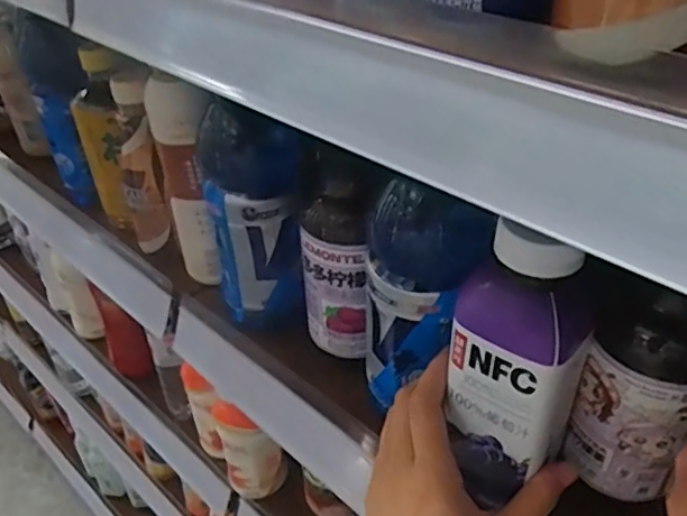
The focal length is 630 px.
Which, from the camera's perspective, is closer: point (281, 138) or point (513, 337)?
point (513, 337)

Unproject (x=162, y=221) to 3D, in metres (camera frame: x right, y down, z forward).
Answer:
(-0.160, -0.032, 0.556)

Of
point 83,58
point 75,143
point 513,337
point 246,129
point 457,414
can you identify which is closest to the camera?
point 513,337

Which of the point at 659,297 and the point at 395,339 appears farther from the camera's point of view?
the point at 395,339

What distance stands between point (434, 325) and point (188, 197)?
24.8cm

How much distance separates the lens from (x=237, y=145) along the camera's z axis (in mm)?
419

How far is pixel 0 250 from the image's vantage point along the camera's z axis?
4.007 ft

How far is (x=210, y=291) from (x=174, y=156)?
5.13 inches

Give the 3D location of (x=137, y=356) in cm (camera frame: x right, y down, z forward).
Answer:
(-28.6, 13.6, 87.6)

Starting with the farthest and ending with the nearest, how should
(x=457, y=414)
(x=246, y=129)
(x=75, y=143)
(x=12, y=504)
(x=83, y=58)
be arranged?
1. (x=12, y=504)
2. (x=75, y=143)
3. (x=83, y=58)
4. (x=246, y=129)
5. (x=457, y=414)

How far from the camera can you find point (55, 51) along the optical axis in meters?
0.571

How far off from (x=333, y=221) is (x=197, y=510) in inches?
31.23

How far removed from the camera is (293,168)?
1.371 ft

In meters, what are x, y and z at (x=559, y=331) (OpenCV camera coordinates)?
(0.098, 0.033, 0.285)

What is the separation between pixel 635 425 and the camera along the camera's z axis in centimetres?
32.3

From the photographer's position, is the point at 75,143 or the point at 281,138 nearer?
the point at 281,138

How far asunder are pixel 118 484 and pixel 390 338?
1307 mm

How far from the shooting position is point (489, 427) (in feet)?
1.078

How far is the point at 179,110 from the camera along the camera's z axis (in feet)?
1.471

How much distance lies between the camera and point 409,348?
0.368 metres

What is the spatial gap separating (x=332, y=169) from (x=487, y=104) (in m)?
0.213

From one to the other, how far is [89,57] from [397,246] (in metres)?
0.345

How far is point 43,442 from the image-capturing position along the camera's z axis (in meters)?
1.752
